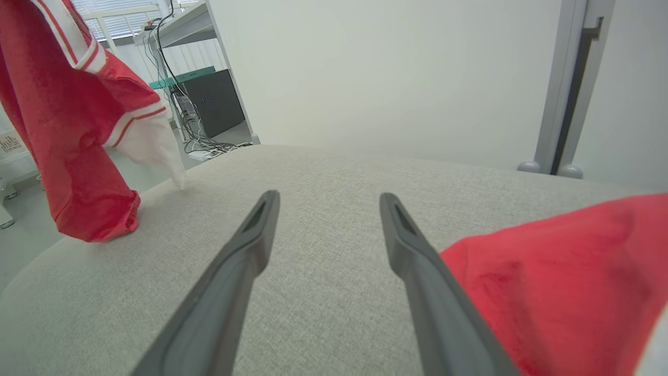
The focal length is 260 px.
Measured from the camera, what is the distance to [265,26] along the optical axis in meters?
0.76

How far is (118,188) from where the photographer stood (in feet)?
1.11

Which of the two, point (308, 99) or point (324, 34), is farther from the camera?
point (308, 99)

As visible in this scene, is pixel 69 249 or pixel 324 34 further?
pixel 324 34

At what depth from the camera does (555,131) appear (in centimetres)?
46.8

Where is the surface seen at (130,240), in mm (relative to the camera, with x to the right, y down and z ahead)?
(-257, 70, 316)

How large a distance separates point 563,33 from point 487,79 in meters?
0.13

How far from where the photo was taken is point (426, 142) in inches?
24.92

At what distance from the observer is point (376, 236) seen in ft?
0.76

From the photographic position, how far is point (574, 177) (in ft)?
1.56

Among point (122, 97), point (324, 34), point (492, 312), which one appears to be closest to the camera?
point (492, 312)

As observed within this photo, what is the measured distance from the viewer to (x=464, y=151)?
587 millimetres

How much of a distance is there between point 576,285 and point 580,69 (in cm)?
51.4

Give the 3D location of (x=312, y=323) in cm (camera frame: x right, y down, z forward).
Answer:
(-1.4, 9.5, 17.3)

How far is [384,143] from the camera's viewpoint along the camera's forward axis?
710mm

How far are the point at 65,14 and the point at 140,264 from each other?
262 mm

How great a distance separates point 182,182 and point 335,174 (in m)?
0.24

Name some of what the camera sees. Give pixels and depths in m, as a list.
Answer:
- computer case [214, 101]: 1.941 m
